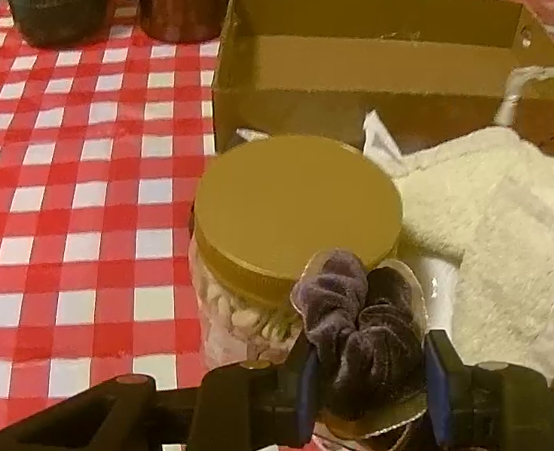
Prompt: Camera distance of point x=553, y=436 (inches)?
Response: 2.8in

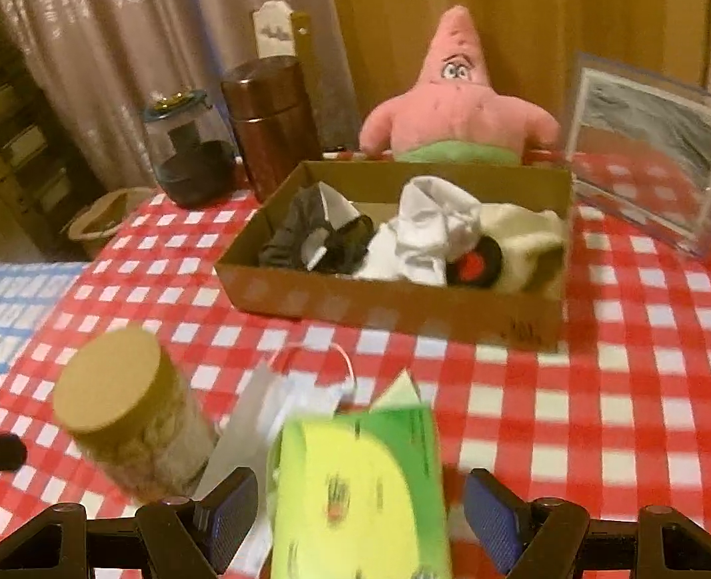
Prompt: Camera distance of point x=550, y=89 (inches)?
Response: 23.8in

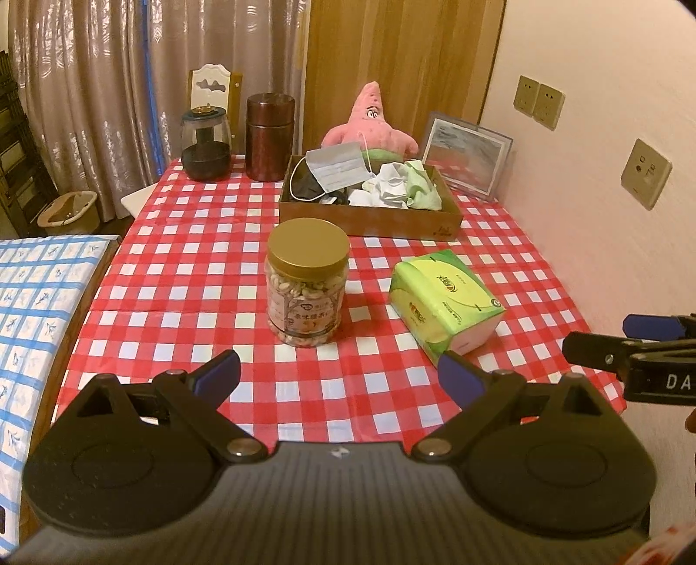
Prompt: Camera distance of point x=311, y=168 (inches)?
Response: 22.6in

